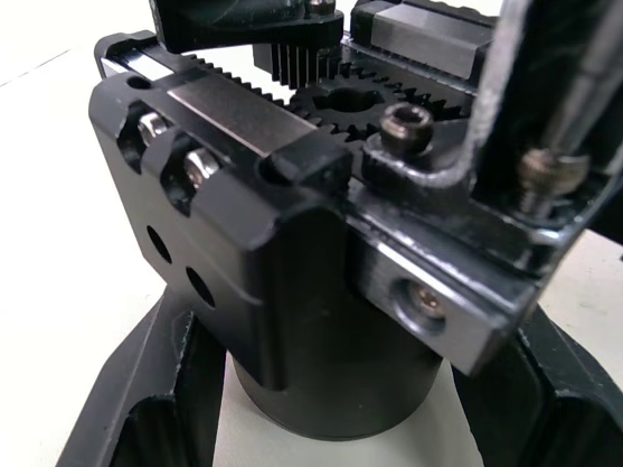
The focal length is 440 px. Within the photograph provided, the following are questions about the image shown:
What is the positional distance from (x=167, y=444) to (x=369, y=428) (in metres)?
0.04

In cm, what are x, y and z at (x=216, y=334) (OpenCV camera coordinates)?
(-1.4, 1.5, 6.4)

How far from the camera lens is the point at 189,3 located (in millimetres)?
61

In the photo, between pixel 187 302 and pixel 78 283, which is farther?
pixel 78 283

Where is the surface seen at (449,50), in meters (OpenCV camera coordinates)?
(0.020, -0.026, 0.064)

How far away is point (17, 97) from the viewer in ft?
0.66

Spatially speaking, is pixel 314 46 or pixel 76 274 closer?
pixel 314 46

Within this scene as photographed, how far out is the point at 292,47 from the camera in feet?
0.23

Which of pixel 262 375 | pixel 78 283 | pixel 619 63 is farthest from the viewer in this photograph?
pixel 78 283

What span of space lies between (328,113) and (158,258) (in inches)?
1.30

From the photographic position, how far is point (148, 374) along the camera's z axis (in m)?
0.06

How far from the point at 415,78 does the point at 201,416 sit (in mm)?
60

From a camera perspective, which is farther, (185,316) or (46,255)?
(46,255)

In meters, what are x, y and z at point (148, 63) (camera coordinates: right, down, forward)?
(-0.025, -0.026, 0.066)

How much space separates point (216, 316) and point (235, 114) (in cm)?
2.7

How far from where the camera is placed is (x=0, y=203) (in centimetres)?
14.2

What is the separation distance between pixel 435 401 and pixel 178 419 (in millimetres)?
58

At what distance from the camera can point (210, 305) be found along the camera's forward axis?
60mm

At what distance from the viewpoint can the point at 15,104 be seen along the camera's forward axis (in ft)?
0.65

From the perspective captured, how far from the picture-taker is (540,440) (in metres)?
0.06

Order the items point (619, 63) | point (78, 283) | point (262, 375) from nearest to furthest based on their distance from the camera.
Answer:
point (619, 63)
point (262, 375)
point (78, 283)

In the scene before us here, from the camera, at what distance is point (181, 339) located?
0.210ft

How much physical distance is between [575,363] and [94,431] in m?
0.07
